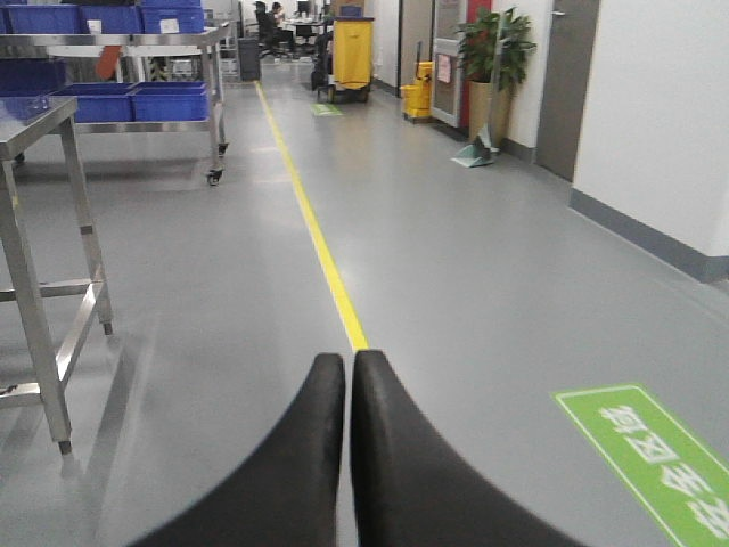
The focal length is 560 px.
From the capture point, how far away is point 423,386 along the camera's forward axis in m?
1.664

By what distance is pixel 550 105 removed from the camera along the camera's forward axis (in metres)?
3.805

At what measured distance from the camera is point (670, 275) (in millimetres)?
2413

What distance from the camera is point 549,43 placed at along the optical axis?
12.376 feet

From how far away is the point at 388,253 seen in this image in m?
2.586

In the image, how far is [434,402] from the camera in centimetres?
160.1

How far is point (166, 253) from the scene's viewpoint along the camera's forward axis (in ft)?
8.402

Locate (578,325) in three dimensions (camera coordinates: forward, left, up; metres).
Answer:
(2.015, -0.802, -0.273)

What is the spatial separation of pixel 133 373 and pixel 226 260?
848 millimetres

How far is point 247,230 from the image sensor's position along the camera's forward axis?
111.49 inches

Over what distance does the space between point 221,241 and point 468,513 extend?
8.895 ft

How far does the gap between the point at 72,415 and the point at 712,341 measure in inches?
79.61

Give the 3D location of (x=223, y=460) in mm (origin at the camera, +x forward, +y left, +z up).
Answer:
(1394, 315, -522)

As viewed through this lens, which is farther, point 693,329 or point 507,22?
point 507,22

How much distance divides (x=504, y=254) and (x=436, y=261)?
33.0 cm

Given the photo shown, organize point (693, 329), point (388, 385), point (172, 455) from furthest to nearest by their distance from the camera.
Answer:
point (693, 329) > point (172, 455) > point (388, 385)

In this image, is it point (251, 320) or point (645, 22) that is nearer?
point (251, 320)

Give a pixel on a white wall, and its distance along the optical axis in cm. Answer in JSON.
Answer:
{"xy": [661, 127], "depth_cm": 251.7}
